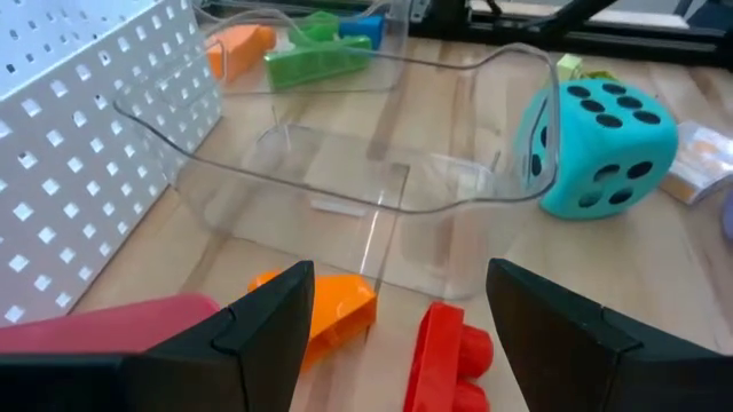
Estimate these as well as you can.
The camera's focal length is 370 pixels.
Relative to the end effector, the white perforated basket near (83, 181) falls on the left.
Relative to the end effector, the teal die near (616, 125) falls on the right.
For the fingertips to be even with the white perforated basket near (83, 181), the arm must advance 12.8 cm.
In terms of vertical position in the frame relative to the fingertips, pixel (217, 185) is further up.
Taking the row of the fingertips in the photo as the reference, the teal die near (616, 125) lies above it.
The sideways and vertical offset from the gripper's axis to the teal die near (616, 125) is 15.6 cm to the right and 2.4 cm up.
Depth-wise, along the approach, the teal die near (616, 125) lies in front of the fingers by 15.6 cm.
